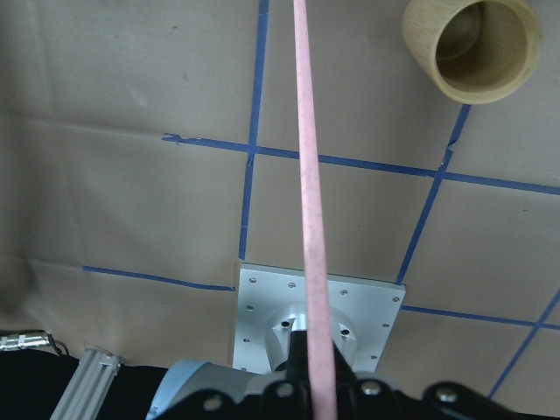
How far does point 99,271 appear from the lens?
644mm

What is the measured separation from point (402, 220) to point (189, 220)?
0.296 m

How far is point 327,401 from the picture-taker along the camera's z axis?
0.123 metres

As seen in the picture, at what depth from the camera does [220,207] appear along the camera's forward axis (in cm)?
55.9

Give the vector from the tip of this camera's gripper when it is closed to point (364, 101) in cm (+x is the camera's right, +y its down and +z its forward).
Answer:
(8.0, -18.1, 30.3)

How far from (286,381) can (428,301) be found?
566 millimetres

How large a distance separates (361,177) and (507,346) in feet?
1.378

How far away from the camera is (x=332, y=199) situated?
0.539 m

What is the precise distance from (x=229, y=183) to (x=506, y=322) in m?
0.491

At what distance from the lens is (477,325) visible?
2.147ft

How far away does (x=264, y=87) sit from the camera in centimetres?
46.2

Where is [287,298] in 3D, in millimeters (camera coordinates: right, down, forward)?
(4, 143, 634)

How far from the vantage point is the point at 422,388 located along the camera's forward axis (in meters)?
0.756

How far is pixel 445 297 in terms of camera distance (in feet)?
2.046

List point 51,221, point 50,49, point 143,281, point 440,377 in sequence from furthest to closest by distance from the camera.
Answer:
point 440,377 → point 143,281 → point 51,221 → point 50,49

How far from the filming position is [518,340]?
668mm

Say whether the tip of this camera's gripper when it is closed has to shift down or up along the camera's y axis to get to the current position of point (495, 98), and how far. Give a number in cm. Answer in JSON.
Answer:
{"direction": "up", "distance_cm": 14.8}

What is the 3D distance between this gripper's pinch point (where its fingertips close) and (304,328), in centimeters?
46.6

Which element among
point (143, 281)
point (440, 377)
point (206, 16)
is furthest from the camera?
point (440, 377)

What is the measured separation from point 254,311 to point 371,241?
0.745 ft

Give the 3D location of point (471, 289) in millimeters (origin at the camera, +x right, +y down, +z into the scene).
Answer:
(281, 124, 611)

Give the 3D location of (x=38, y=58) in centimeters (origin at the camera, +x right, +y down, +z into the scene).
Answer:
(-28.3, -17.1, 46.1)

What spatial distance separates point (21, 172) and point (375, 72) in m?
0.482

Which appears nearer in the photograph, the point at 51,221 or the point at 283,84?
the point at 283,84

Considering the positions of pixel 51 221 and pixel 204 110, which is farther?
pixel 51 221

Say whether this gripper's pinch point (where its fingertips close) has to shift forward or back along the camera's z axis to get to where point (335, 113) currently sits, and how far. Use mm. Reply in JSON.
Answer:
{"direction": "forward", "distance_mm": 314}

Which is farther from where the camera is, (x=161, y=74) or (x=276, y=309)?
(x=276, y=309)
